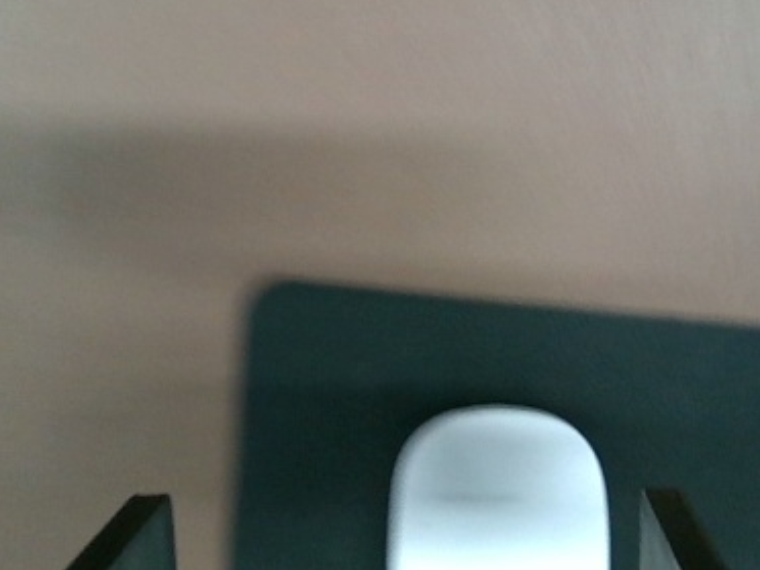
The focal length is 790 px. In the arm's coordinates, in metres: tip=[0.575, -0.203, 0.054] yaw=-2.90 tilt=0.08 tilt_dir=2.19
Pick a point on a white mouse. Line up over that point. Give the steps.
White mouse: at (499, 519)
Going straight down, the gripper lands at: (418, 401)
Gap right in the image: about 0.021 m
Gap up in the image: about -0.025 m
Image right, in the arm's axes = (cos(yaw), sin(yaw)) = (cos(-2.90), sin(-2.90)) = (-0.971, -0.239)
Image up, in the arm's axes = (-sin(yaw), cos(yaw)) = (0.239, -0.971)
Move = gap right * image right + gap up * image up = 0.021 * (-0.971, -0.239) + (-0.025) * (0.239, -0.971) = (-0.026, 0.019) m
New position = tip + move = (0.575, -0.203) + (-0.026, 0.019) = (0.549, -0.184) m
Distance to move = sqrt((-0.026)^2 + 0.019^2) = 0.032 m
Lined up before moving (within 0.02 m)? 0.032 >= 0.02, so no
